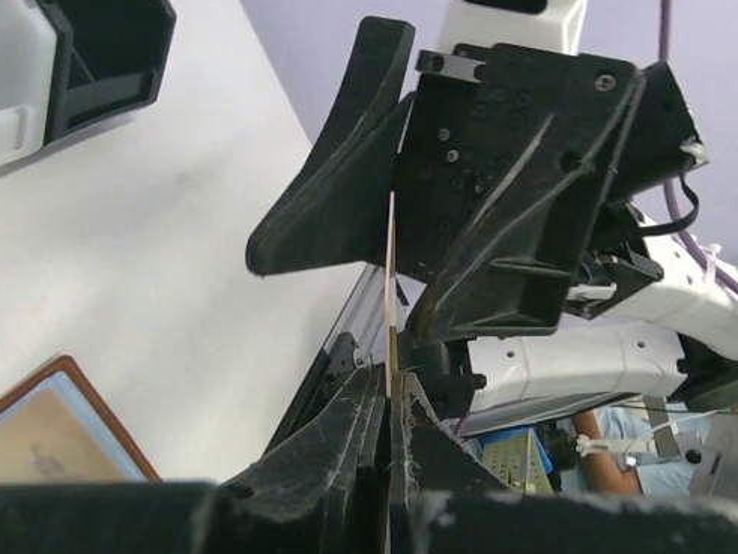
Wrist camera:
Q: Depth reading at the spot at x=188, y=431?
A: About 39.8cm.
Q: Which of the spot at x=113, y=144 or the spot at x=538, y=72 is the shorter distance from the camera?
A: The spot at x=538, y=72.
Q: From where the camera stands, is the spot at x=208, y=406 or the spot at x=666, y=331 closer?
A: The spot at x=208, y=406.
Q: Compare the depth of the spot at x=359, y=538 and the spot at x=185, y=87; which is closer to the camera?
A: The spot at x=359, y=538.
